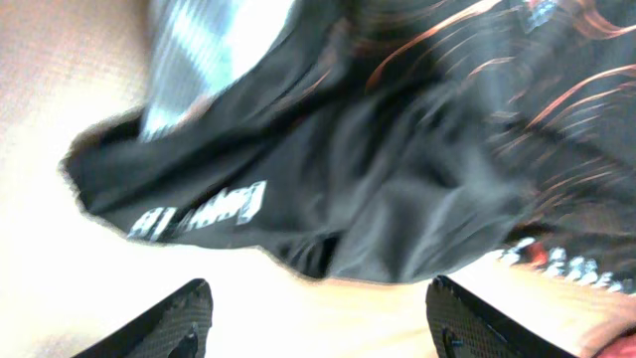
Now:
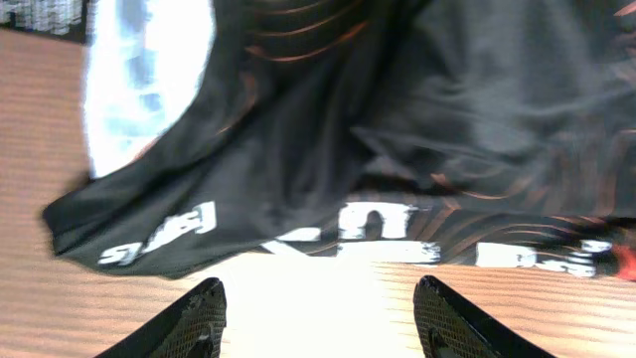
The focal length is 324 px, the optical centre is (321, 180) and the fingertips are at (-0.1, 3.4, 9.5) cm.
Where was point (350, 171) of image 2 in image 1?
[399, 178]
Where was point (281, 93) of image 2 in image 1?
[353, 88]
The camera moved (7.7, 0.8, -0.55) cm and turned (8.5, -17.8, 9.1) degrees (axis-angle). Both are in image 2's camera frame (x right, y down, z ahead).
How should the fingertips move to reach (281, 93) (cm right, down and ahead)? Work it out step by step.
Match in image 1: (353, 88)
Lens distortion: small
Corrected for the turn = (353, 88) rotated by (-8.5, 17.8, -9.1) degrees = (446, 121)
Disparity in x = 446 - 281 = 165 px
Pixels from centre = 446 - 321 = 125 px
Depth = (focal length * move right - pixels from centre * move ahead) / disparity = (324 * 7.7 - 125 * (-0.55)) / 165 = (2494.8 - (-68.75)) / 165 = 2563.55 / 165 = 15.5 cm
Right of the camera = (x - centre x) * depth / focal length = (281 - 321) * 15.5 / 324 = -1.9 cm
Down from the camera = (y - centre y) * depth / focal length = (93 - 180) * 15.5 / 324 = -4.2 cm
From the fingertips = (right, down, depth) - fingertips = (-1.9, -4.2, 15.5) - (-0.1, 3.4, 9.5) = (-1.8, -7.6, 6.0) cm
Is that point where the fingertips would close? no
